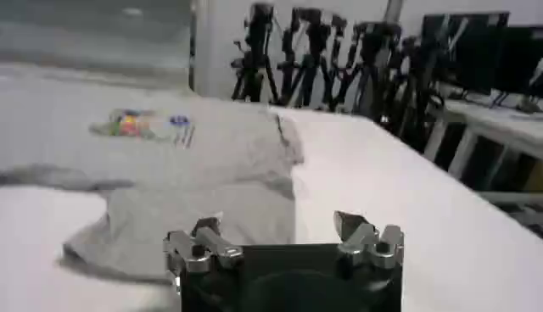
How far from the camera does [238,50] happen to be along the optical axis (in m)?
1.49

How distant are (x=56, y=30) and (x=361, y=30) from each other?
53.50 inches

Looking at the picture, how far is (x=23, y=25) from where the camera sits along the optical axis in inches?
45.65

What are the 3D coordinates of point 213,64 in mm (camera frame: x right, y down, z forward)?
(-332, -522, 1514)

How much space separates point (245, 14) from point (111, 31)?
25.02 inches

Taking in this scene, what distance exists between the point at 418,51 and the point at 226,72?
978 mm

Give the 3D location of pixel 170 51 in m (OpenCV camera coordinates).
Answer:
(-0.492, -0.517, 1.311)

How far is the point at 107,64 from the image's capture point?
1.28 meters

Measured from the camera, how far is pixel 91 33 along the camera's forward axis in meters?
1.22

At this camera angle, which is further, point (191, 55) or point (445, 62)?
point (445, 62)

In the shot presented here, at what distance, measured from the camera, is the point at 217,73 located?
5.048 ft

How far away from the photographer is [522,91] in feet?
4.65

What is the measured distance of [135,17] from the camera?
1227 millimetres

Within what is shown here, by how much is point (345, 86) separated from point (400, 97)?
0.870 feet

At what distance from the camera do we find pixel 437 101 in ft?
4.26

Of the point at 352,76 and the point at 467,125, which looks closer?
the point at 467,125

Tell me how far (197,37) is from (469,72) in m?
1.40

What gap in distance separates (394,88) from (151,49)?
1.16 meters

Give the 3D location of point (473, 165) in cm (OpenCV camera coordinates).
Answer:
(131.8, 2.7, 184.4)

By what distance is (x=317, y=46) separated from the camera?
120.8cm
